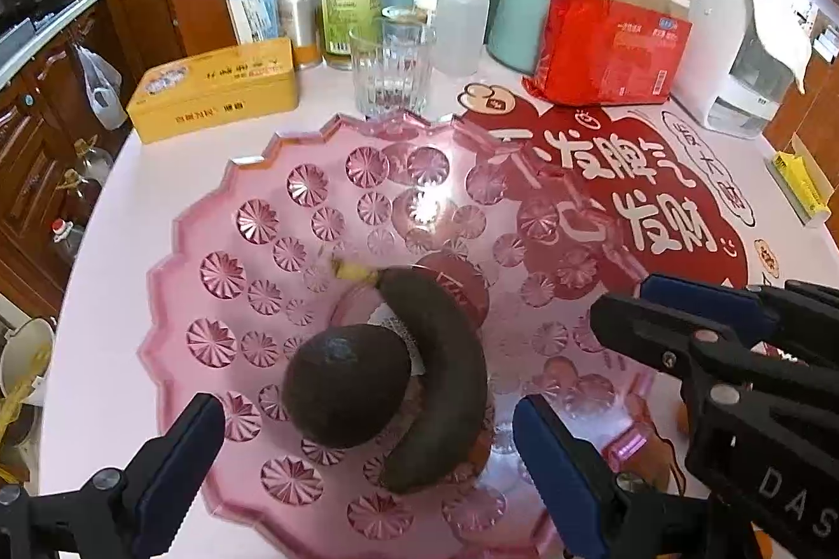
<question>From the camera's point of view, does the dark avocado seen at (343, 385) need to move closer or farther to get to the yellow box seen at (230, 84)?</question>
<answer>Farther.</answer>
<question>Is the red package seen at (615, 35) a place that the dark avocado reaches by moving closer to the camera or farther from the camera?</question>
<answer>Farther.</answer>
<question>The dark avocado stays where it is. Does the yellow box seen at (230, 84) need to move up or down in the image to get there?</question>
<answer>Down.</answer>
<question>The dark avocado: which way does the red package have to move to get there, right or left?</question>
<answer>Left.</answer>
